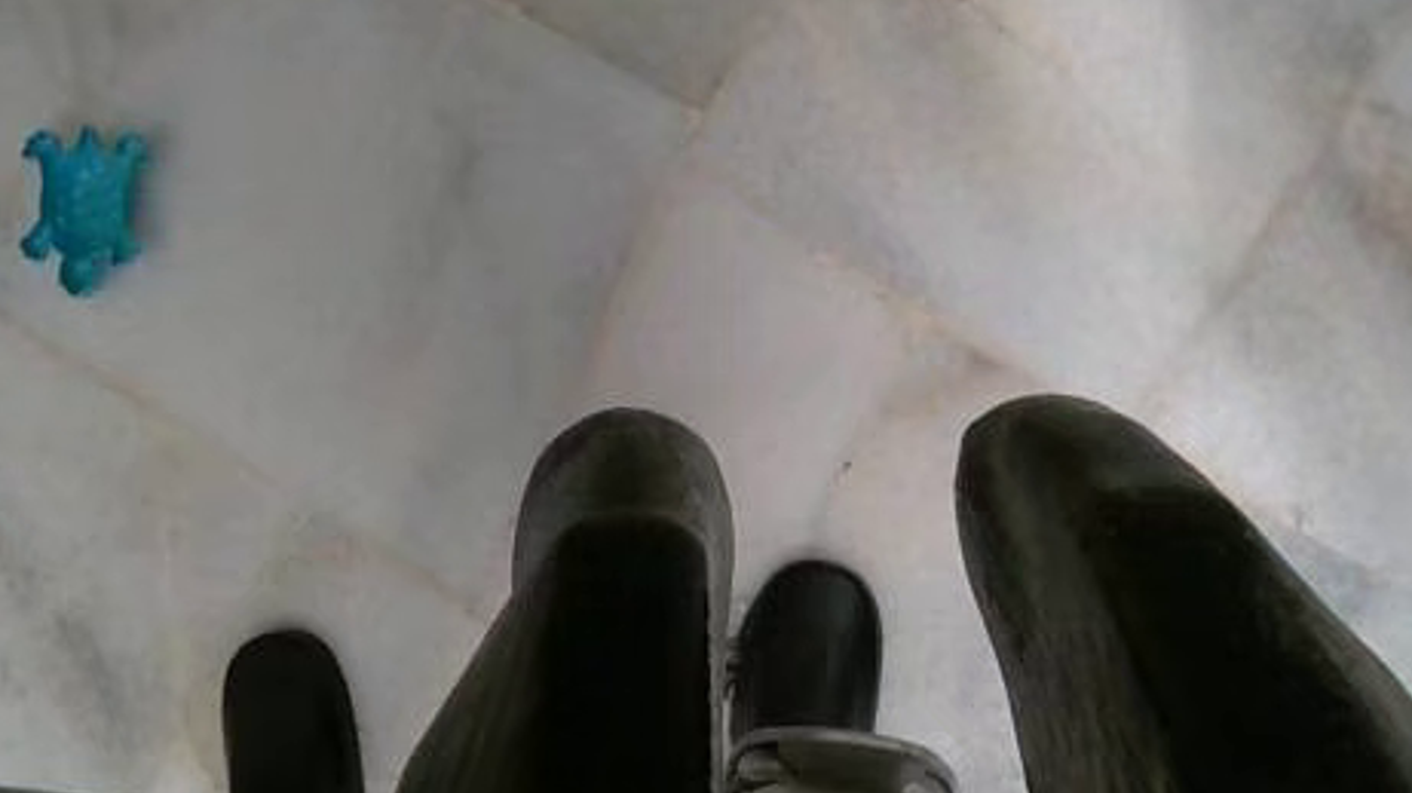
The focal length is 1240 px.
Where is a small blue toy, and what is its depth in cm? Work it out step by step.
Location: (84, 203)
Edges: (82, 295), (87, 130)
Size in pixels = √((87 - 82)² + (295 - 130)²) = 165 px
True size ≈ 9.0 cm
Distance from the camera = focal length × true size / size in pixels = 1240 × 9.0 / 165 = 67.6 cm
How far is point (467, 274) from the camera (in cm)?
66.0
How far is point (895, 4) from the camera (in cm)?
64.6
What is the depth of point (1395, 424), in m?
0.62
